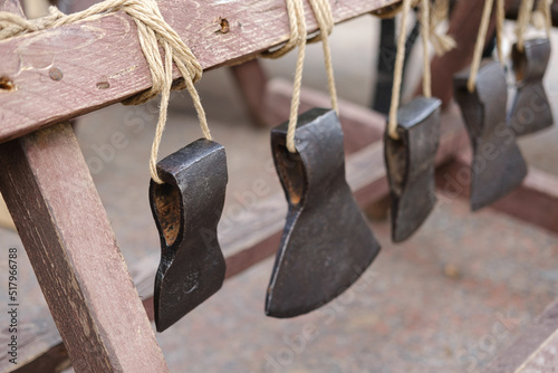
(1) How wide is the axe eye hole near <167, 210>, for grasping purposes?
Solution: 0.02 m
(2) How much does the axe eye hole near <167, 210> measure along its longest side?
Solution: 0.05 m
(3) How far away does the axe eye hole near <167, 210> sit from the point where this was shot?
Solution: 0.70 m
